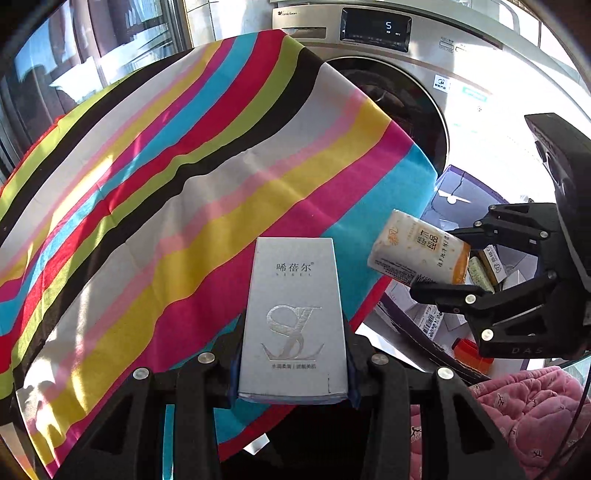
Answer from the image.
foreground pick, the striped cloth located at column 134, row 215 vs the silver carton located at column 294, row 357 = the silver carton
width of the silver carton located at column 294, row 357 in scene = 1.7 inches
